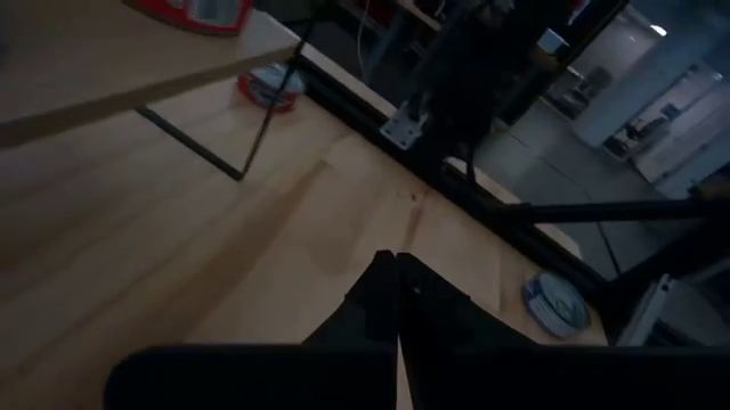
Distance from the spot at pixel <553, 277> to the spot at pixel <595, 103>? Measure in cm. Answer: 534.7 cm
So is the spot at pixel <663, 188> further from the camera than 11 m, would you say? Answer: No
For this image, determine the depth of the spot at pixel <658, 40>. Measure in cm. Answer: 433.9 cm
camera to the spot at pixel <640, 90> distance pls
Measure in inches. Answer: 180.3 in
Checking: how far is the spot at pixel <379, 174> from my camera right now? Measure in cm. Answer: 50.6 cm
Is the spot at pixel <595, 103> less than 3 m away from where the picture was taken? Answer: No
